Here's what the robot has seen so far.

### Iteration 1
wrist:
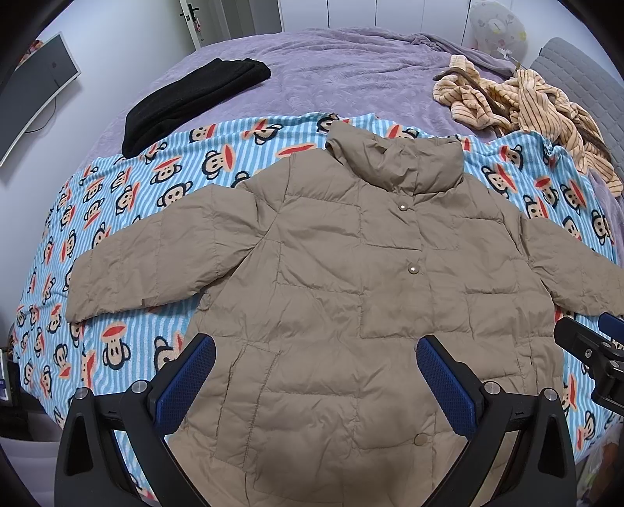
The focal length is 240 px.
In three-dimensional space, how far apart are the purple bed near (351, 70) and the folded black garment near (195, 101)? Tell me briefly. The distance is about 46.7 cm.

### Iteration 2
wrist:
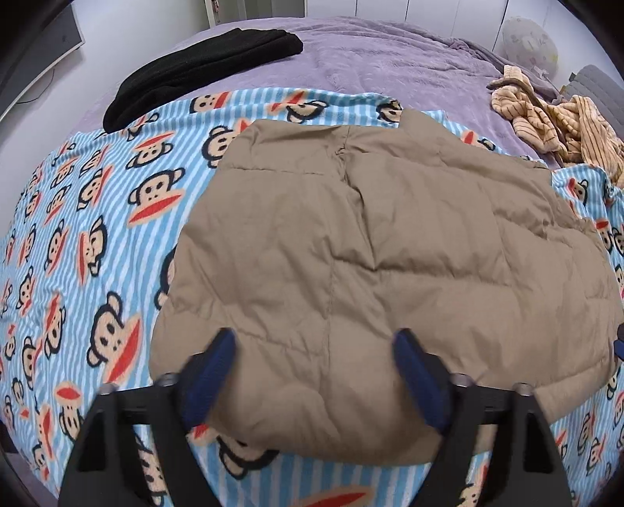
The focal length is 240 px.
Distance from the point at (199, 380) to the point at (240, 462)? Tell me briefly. I'd say 11.6 cm.
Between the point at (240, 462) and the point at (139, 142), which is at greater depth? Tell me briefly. I think the point at (139, 142).
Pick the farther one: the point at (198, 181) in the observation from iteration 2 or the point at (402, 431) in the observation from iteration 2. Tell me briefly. the point at (198, 181) in the observation from iteration 2

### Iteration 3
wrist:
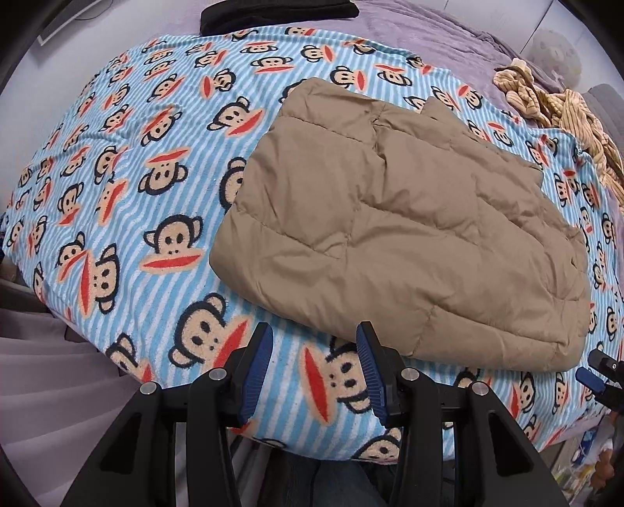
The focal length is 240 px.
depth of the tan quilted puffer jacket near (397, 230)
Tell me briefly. It's roughly 19.3 cm from the lens.

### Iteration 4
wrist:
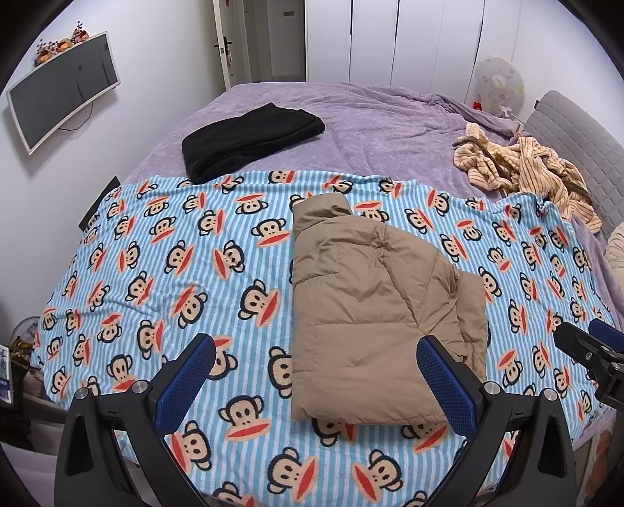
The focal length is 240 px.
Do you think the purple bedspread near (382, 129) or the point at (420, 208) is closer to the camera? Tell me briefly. Closer: the point at (420, 208)
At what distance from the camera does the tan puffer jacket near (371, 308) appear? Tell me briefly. It's roughly 29.3 cm from the lens.
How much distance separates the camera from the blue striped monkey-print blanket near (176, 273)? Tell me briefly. Somewhere near 43.9 cm.
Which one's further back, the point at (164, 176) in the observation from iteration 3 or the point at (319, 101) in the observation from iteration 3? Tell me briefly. The point at (164, 176) in the observation from iteration 3 sits farther back.
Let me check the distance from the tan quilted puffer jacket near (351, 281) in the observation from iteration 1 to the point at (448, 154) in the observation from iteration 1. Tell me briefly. 27.2 cm or so.
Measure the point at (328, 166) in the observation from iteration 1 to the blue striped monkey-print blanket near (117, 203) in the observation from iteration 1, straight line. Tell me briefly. I get 44.9 cm.
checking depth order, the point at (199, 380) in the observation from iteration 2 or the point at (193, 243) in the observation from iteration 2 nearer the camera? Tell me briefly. It's the point at (199, 380) in the observation from iteration 2.
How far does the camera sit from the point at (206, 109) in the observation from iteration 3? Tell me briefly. I'd estimate 28.5 cm.
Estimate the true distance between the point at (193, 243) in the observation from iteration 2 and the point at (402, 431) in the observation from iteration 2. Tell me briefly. It's about 17.8 cm.
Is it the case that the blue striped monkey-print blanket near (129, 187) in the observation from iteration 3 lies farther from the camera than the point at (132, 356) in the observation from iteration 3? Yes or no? yes
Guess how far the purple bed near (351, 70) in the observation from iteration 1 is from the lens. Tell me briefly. Depth: 55.1 cm.
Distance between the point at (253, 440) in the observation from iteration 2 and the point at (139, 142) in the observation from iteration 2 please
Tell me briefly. Around 40.8 cm.
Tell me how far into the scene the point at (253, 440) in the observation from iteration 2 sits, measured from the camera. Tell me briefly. The depth is 10.6 cm.
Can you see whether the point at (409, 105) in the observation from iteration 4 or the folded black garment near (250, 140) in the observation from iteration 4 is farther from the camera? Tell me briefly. The point at (409, 105) in the observation from iteration 4 is farther.
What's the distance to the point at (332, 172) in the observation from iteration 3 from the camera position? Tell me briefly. Maybe 19.7 cm.
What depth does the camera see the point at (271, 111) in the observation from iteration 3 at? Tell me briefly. The camera is 29.0 cm from the point at (271, 111) in the observation from iteration 3.
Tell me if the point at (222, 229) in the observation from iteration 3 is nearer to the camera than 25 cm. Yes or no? yes
